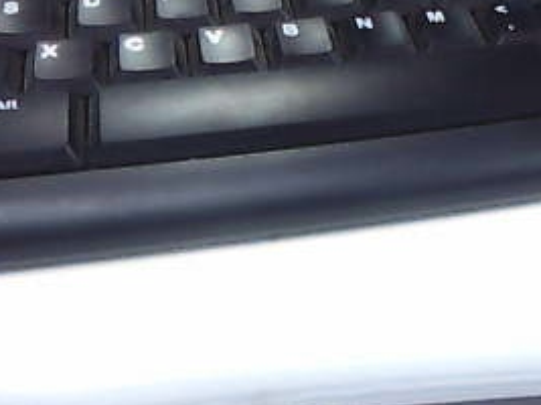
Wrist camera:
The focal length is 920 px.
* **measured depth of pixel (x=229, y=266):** 20 cm
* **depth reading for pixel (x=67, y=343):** 19 cm
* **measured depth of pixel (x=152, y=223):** 20 cm
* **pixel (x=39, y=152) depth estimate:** 21 cm
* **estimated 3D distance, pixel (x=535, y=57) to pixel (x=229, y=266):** 9 cm
